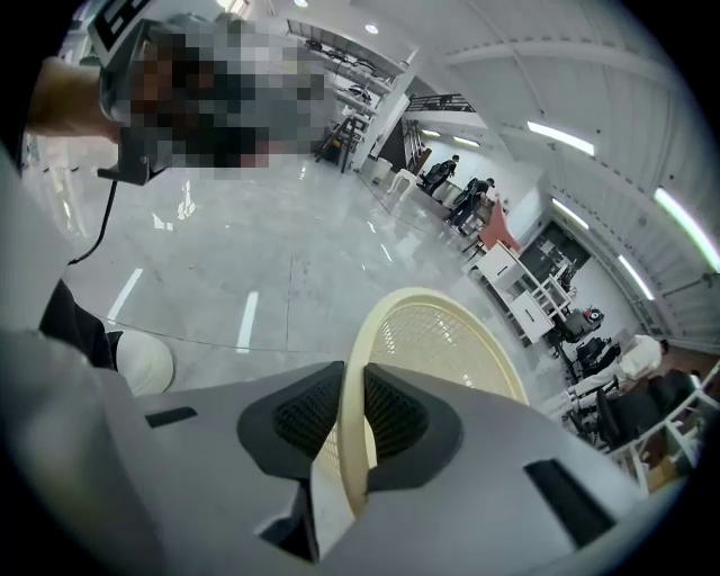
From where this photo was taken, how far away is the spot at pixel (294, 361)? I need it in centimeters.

31.5cm or so.

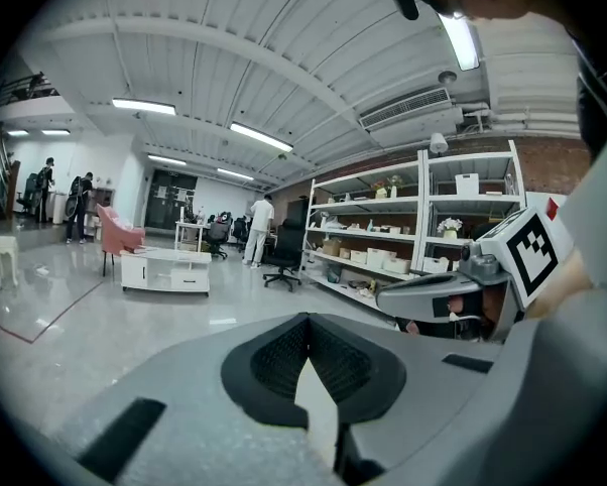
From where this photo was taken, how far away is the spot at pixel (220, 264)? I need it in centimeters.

306.3cm or so.

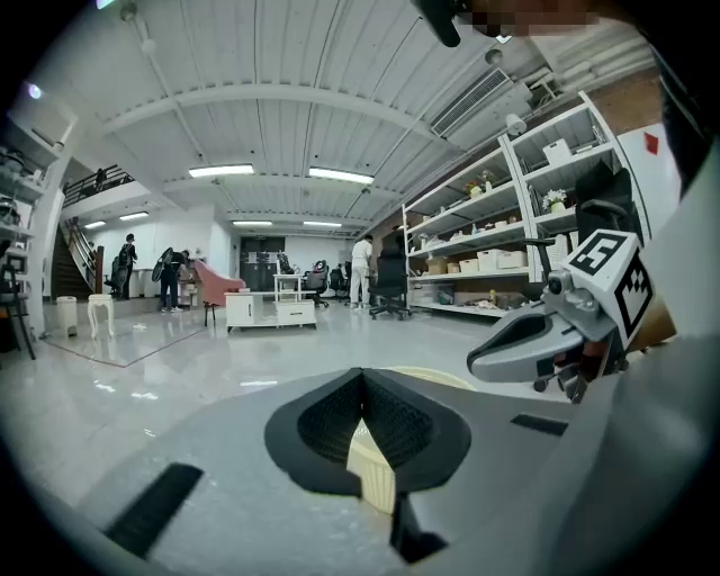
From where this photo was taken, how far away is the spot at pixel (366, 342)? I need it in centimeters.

140.6cm or so.

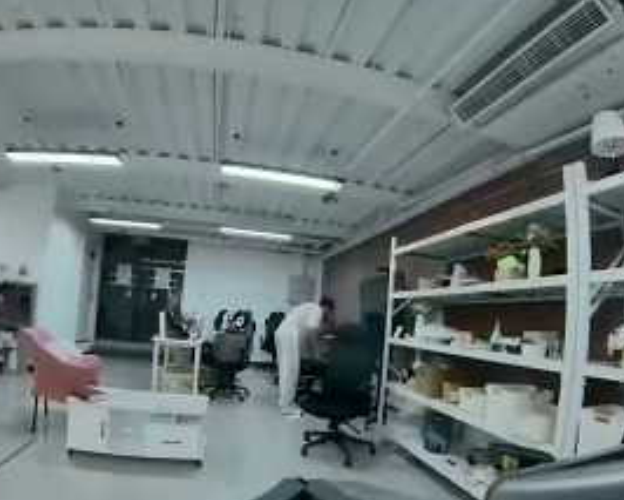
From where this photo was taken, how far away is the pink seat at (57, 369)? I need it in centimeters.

237.9cm or so.

